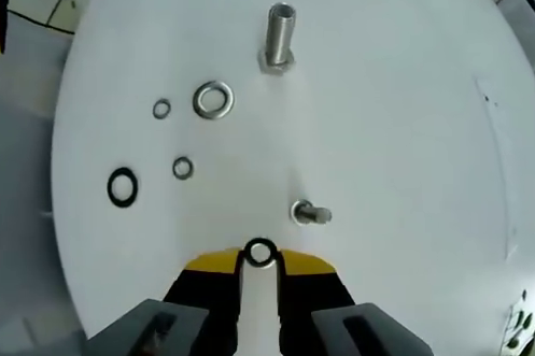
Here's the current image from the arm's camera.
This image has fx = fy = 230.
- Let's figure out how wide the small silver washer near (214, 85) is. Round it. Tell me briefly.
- 4 centimeters
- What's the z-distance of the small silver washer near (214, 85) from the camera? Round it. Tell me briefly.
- Approximately 20 centimeters.
